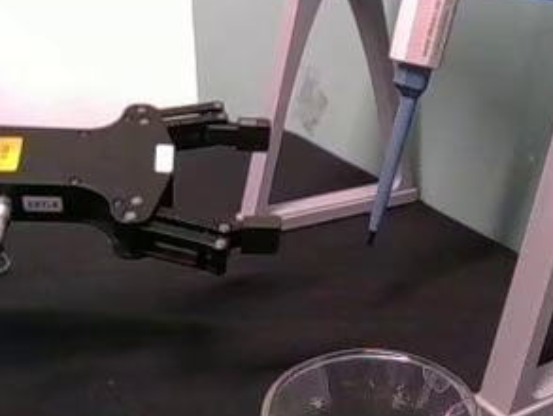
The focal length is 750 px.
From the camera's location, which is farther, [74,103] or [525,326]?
[74,103]

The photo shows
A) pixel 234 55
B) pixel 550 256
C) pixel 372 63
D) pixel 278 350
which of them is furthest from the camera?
pixel 234 55

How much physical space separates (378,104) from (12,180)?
348 millimetres

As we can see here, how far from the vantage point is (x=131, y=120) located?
0.38 meters

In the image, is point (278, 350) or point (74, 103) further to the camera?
point (74, 103)

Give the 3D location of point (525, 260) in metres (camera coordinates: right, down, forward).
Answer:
(0.119, 0.025, 0.346)

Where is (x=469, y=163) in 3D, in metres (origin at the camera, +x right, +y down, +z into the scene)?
(0.155, -0.036, 0.589)

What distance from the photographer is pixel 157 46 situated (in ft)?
3.50

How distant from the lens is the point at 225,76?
100.2 centimetres

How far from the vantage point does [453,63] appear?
58.5 centimetres

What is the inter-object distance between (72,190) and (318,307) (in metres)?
0.19

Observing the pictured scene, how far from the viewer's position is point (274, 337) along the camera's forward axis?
17.63 inches

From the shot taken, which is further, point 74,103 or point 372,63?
point 74,103

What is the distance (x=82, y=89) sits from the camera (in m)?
1.05

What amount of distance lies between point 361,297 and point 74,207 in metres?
0.21

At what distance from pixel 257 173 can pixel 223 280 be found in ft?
0.31

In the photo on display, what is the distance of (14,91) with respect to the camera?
3.352 ft

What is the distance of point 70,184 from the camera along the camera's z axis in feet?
1.14

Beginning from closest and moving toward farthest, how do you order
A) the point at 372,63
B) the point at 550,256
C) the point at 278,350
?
the point at 550,256 → the point at 278,350 → the point at 372,63

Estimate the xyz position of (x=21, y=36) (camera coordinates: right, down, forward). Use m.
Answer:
(-0.332, -0.224, 0.999)

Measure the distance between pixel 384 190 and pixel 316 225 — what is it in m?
0.18

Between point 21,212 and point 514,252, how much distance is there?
36.2 centimetres

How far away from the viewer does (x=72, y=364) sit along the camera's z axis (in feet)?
1.41
